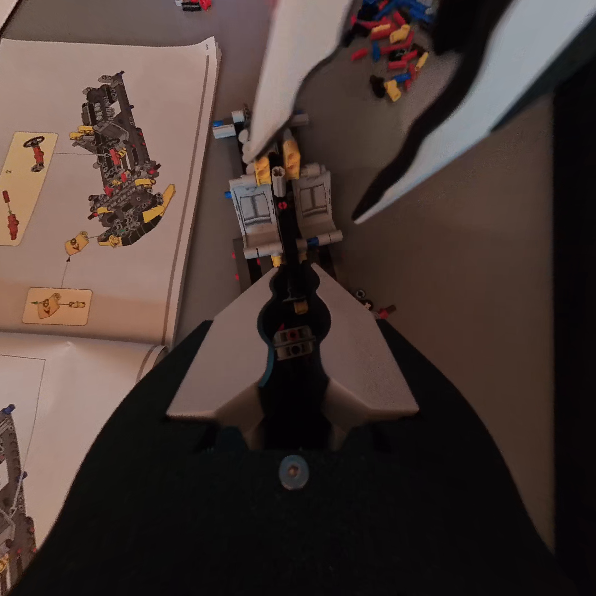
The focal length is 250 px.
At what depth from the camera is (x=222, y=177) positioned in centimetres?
19.4

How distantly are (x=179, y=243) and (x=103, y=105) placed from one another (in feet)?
0.48

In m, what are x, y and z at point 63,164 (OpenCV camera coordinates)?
(-0.181, -0.103, 0.193)

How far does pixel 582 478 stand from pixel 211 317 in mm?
237

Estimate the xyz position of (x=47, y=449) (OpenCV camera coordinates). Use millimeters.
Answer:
(-143, 87, 143)

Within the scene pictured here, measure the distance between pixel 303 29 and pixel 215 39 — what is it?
223 millimetres

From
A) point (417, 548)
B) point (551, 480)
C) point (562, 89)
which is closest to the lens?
point (417, 548)

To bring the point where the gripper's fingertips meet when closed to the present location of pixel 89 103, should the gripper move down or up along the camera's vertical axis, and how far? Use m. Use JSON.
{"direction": "up", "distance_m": 0.146}

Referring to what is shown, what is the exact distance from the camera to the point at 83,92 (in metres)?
0.21

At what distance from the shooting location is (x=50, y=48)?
219 millimetres

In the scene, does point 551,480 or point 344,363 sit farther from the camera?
point 551,480

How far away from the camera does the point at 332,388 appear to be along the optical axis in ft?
0.23

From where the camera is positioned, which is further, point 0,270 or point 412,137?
point 0,270

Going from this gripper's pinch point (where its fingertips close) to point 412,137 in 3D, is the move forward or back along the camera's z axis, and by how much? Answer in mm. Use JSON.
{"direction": "back", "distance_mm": 45}

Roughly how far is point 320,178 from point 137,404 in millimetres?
142

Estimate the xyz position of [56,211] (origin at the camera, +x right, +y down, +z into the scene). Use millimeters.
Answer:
(-178, -63, 184)

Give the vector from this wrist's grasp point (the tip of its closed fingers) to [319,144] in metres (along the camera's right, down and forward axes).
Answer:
(0.017, -0.108, 0.048)

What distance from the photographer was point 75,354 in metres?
0.15

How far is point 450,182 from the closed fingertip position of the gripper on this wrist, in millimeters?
146

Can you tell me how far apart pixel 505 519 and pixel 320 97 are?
10.55 inches

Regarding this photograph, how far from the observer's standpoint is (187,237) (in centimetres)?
18.0

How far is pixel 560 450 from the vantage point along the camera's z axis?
0.15 meters

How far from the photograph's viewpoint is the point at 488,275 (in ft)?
0.58

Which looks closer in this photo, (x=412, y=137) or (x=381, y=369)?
(x=381, y=369)

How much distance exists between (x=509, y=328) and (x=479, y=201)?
0.317ft

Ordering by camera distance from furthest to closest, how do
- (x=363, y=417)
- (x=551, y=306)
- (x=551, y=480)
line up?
(x=551, y=306) > (x=551, y=480) > (x=363, y=417)

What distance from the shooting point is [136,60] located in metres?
0.22
